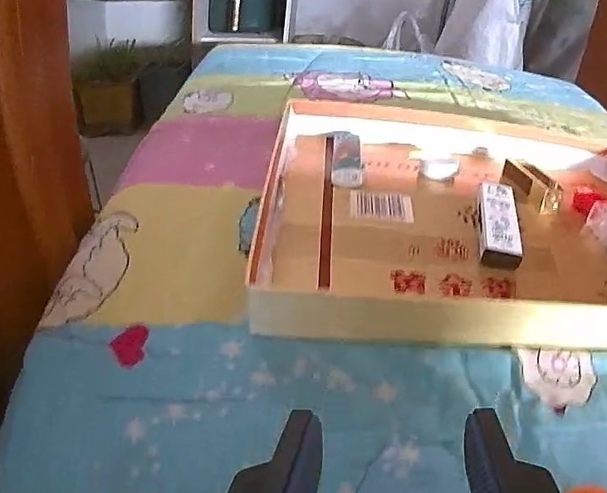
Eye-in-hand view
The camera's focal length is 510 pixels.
camera-to-spot at 574,119 distance ... 543 mm
distance camera to the cartoon-print tablecloth seen at 203,377 ... 227 mm
Euclidean the spot at 105,20–the spot at 123,2 ... 108 mm
viewer distance to the shallow gold-rimmed cardboard tray seen at 486,323 ... 236 mm
estimated 3D distance, the spot at 392,378 to the gold box seen at 531,182 ... 209 mm
the gold box seen at 531,182 z-depth ... 352 mm
camera range to the blue-white box seen at 349,157 ... 360 mm
the black-and-white box seen at 500,236 camera depth ... 298 mm
